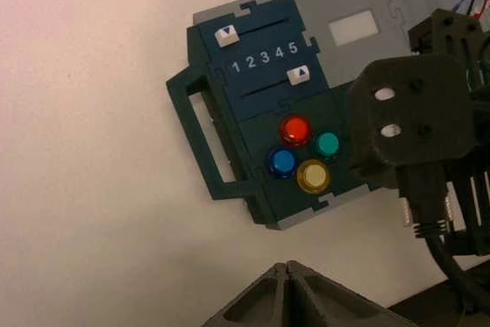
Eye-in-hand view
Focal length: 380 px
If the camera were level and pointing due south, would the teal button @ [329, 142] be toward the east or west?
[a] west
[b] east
a
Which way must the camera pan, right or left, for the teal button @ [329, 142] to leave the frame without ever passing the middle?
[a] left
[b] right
a
